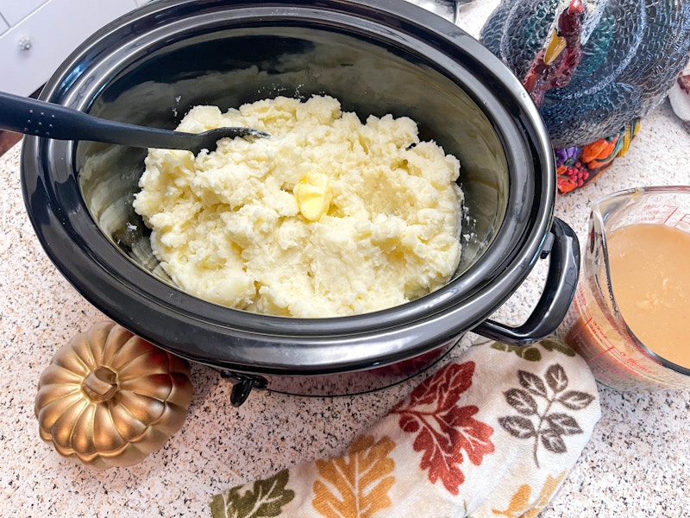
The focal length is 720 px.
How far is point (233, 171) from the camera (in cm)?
55.7
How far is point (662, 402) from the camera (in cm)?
58.9
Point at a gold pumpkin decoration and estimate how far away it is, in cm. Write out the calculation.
Position in the image: (111, 398)
Edge pixels: (35, 413), (189, 379)
Size in the image = sqrt((189 - 35)^2 + (413 - 379)^2) = 158 px
True size: about 11.5 cm
Depth = focal length * true size / size in the image = 720 * 11.5 / 158 = 52.4 cm
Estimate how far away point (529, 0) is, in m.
0.592
